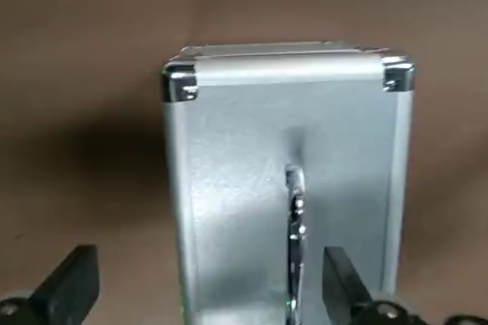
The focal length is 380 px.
gripper to the metal case at (258, 113) move?? left right up down fwd back -> Right by 2.2 centimeters, up by 4.9 centimeters, forward by 8.7 centimeters
If the hand keeps moving straight where it points, how far until the fingertips are level with the metal handle at (296, 235)? -> Approximately 7.9 centimeters
left or right of the gripper, the metal handle at (296, 235)? -> Right
